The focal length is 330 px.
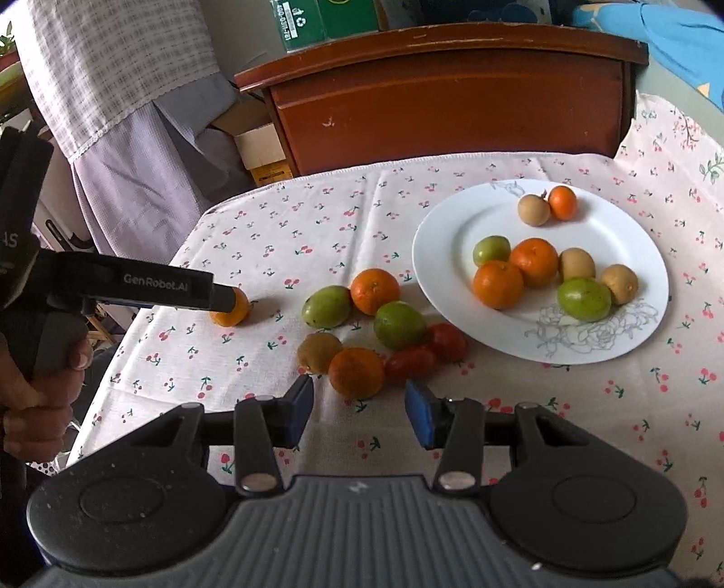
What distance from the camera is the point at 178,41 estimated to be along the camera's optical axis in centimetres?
40.2

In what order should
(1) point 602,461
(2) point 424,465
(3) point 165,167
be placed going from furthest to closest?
(3) point 165,167 → (2) point 424,465 → (1) point 602,461

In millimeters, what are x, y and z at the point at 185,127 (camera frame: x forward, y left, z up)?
(457, 289, 296)

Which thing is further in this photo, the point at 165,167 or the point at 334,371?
the point at 165,167

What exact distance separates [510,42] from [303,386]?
36.0cm

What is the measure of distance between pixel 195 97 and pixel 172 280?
522 millimetres

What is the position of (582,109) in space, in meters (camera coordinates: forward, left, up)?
(0.277, -0.261, 0.226)

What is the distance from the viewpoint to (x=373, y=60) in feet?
0.960

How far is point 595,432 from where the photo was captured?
0.439ft

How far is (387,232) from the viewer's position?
293 mm

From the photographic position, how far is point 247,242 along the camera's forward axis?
0.347m

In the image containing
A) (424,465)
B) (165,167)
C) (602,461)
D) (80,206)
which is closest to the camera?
(602,461)

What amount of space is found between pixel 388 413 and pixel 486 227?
0.173 metres

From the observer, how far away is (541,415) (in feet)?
0.251

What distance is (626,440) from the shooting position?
123 millimetres

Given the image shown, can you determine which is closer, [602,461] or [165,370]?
[602,461]

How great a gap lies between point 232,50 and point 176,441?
2.906 ft

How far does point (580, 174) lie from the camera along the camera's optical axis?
294 mm

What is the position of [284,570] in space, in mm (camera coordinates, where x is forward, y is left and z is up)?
(36, 10, -38)

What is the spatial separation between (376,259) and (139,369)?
229mm

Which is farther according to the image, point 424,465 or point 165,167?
point 165,167

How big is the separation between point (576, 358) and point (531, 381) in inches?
1.14

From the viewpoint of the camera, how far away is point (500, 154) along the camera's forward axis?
344 mm
